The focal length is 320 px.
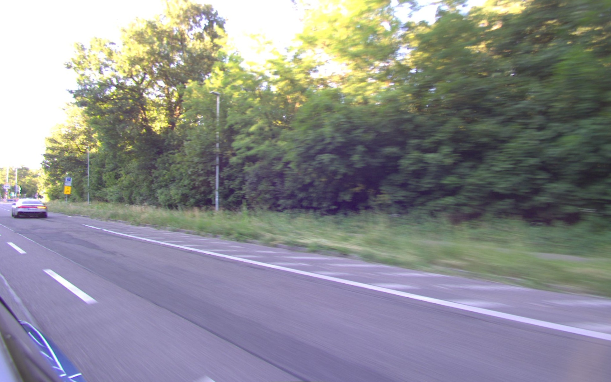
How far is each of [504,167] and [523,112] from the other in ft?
8.37

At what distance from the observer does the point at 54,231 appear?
14.2 metres

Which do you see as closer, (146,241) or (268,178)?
(146,241)

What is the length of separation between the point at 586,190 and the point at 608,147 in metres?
1.31

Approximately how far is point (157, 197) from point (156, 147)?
5287mm

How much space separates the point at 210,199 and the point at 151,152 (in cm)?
872

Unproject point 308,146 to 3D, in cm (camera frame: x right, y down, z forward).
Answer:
(37, -194, 1479)

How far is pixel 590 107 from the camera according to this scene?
31.6 feet

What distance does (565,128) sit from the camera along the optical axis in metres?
10.1

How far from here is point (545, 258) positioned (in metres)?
6.51

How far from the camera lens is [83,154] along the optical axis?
5595 cm

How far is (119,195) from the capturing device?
3792 cm

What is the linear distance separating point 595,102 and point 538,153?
1.94 m

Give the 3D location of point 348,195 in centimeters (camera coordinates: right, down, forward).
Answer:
(225, 28, 1479)

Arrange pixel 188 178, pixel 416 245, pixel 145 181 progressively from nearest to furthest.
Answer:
pixel 416 245 → pixel 188 178 → pixel 145 181

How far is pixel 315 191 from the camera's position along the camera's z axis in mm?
16618

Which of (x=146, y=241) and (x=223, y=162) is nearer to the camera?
(x=146, y=241)

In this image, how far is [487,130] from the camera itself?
10987mm

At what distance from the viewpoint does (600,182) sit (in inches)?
382

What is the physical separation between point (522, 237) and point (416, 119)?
5.40m

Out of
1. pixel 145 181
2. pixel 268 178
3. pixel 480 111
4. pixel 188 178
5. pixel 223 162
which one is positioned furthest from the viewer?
pixel 145 181

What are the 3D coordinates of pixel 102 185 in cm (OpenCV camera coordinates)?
(-2842, -57, 4563)

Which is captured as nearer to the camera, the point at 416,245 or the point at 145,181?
the point at 416,245
